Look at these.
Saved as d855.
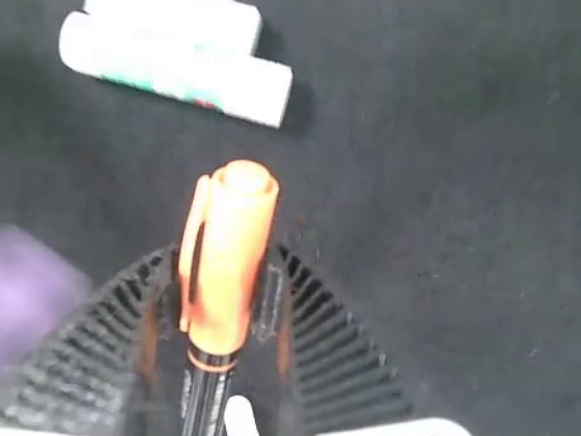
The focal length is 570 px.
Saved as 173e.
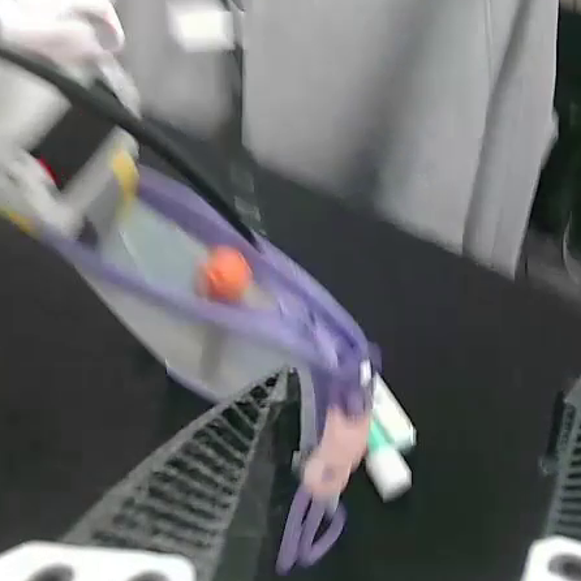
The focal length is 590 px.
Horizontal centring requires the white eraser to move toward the left.
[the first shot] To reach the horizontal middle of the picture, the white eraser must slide right.
